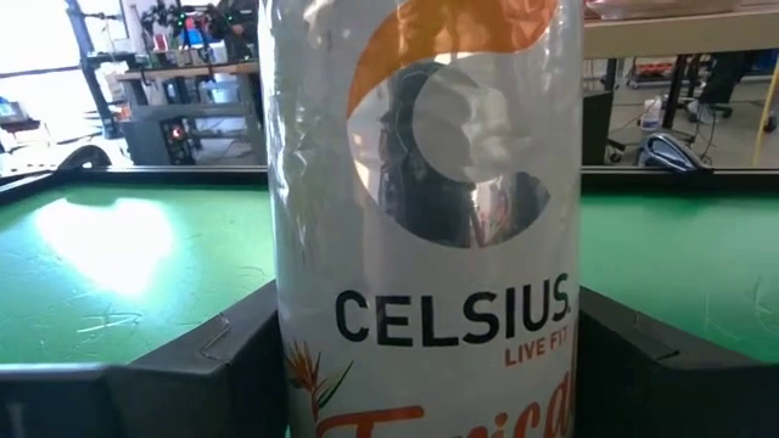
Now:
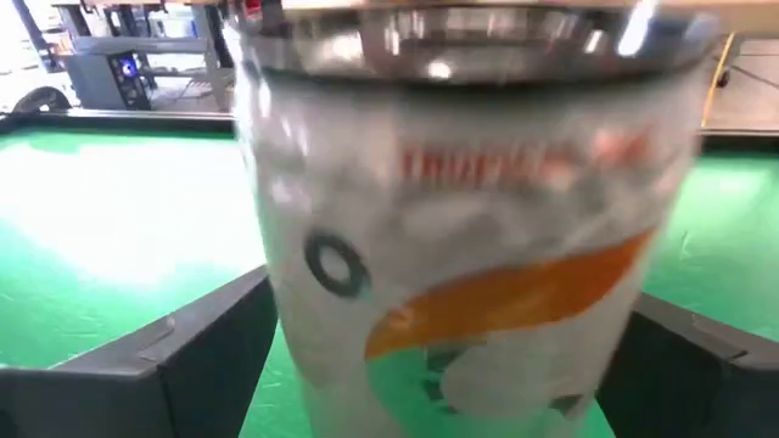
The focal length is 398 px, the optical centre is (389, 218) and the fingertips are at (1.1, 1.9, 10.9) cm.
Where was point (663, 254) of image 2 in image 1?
[732, 310]
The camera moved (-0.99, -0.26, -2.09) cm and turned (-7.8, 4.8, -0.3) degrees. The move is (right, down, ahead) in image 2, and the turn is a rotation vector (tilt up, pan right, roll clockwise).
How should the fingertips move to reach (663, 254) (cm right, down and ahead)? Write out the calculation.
In image 1: (732, 310)
Lens distortion: small
Corrected for the turn = (732, 310) rotated by (7.8, -4.8, 0.3) degrees = (671, 252)
Shift in x = 671 - 663 = 8 px, too small to triangulate
Depth by eye ≈ 24.8 cm
Right of the camera ≈ 17.4 cm
Down from the camera ≈ 2.3 cm
From the fingertips = (right, down, depth) - fingertips = (17.4, 2.3, 24.8) - (1.1, 1.9, 10.9) = (16.3, 0.4, 13.9) cm
Between the fingers? no
